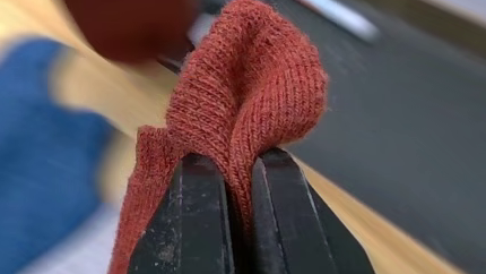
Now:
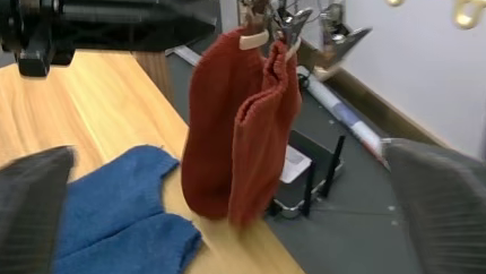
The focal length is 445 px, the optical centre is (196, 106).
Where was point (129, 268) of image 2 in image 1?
[31, 194]
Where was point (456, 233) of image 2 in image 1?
on the gripper
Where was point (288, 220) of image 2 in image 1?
hidden
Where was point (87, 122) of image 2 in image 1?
out of view
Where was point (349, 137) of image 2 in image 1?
out of view
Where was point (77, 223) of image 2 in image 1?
out of view
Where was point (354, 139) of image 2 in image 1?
out of view
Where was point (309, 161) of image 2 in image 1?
hidden
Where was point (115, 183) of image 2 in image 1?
out of view
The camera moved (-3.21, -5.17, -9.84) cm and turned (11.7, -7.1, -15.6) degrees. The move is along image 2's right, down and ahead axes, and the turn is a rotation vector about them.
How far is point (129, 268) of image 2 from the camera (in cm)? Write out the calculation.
In image 1: (31, 194)
Lens distortion: small
Without the rotation = (31, 194) rotated by (-11.7, 7.1, 15.6) degrees = (54, 245)
Disparity in x = 54 − 129 = -75 px
Pixels from centre = 54 − 196 = -142 px
Depth = (focal length × move right − pixels from centre × move ahead) / disparity = (445 × (-3.21) − (-142) × (-9.84)) / (-75) = (-1428.45 − 1397.28) / (-75) = -2825.73 / (-75) = 37.7 cm
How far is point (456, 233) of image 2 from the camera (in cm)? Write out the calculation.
In image 1: it moves with the camera, so can't triangulate
Depth ≈ 7.7 cm
